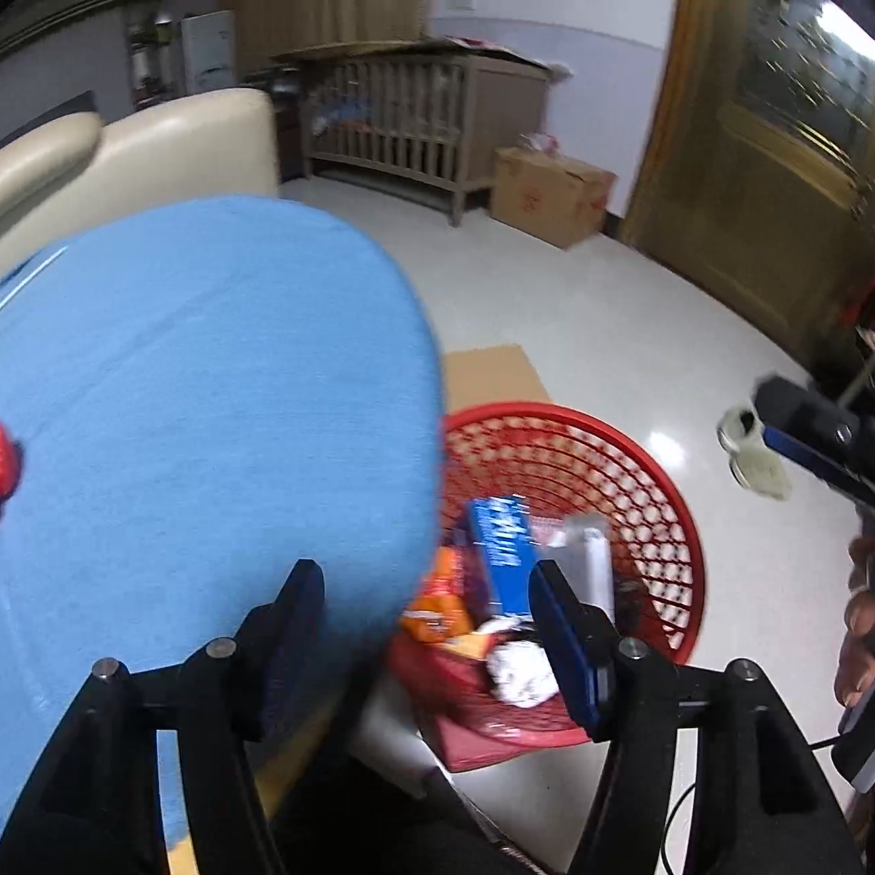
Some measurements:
What's the z-distance of the blue toothpaste box at pixel column 500, row 557 from the camera? Reply in plain English.
About 264 millimeters from the camera.

Do you know how wide the blue toothpaste box at pixel column 500, row 557 is? Reply in plain English.
I'd say 49 millimeters.

how far is it the blue toothpaste box at pixel column 500, row 557 to the wooden crib at pixel column 429, row 120
Reply in plain English.
That's roughly 1904 millimeters.

Compute the depth of the wooden crib at pixel column 429, row 120 in camera coordinates. Reply in plain English.
Roughly 1357 millimeters.

